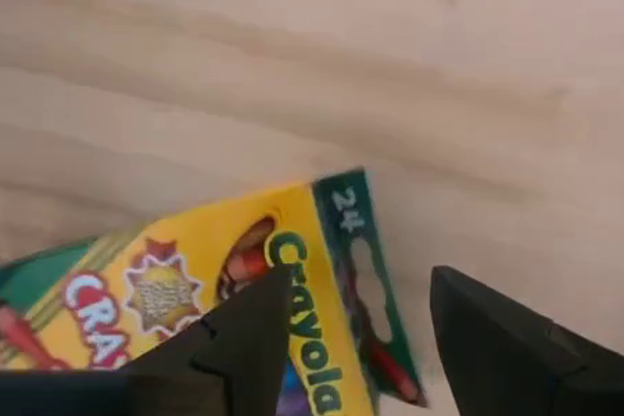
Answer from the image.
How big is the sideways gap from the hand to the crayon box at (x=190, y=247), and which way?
45 millimeters to the left.
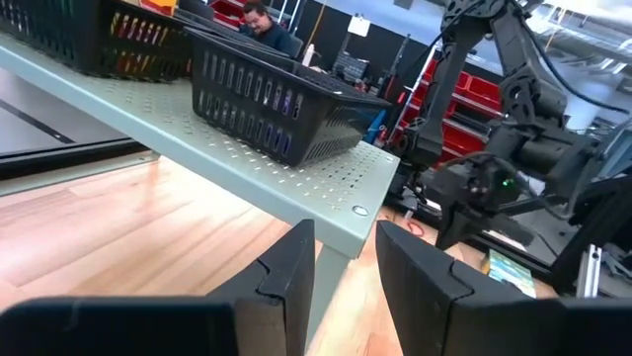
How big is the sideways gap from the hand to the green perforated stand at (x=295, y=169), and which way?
25 millimeters to the left.
